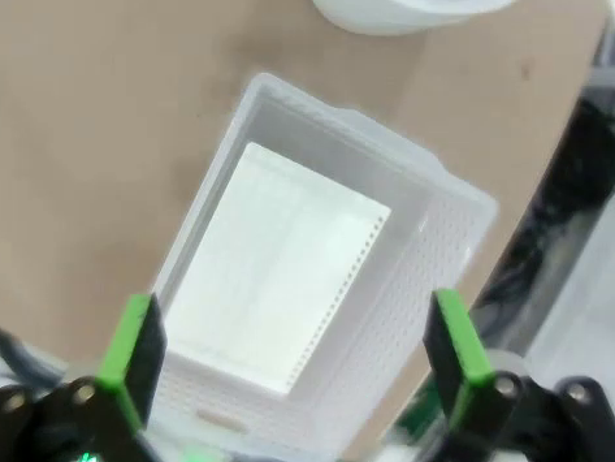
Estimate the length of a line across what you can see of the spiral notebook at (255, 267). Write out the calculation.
Real size ≈ 13.8 cm
Endpoints: (201, 241), (337, 307)
Apparent size = √((337 - 201)² + (307 - 241)²) = 151 px
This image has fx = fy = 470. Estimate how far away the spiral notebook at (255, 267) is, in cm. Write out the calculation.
Depth = focal length × real size / apparent size = 470 × 13.8 / 151 = 43.0 cm
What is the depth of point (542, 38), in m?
0.412
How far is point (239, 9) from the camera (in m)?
0.365
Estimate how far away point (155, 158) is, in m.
0.376
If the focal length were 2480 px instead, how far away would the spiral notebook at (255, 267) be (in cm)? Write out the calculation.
Depth = focal length × real size / apparent size = 2480 × 13.8 / 151 = 226.6 cm
